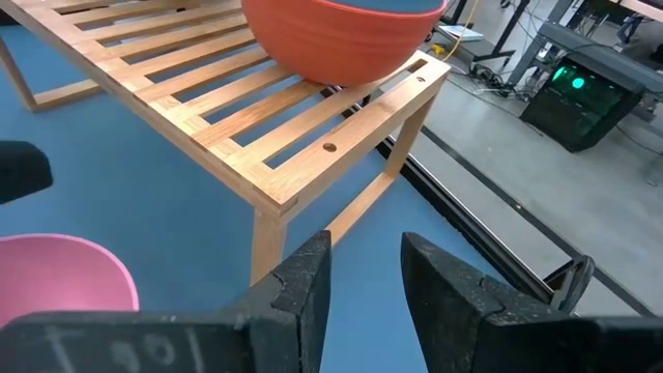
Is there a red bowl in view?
Yes
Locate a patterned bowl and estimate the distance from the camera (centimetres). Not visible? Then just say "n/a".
n/a
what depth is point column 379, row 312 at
About 32.9 centimeters
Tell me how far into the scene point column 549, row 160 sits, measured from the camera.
About 228.6 centimeters
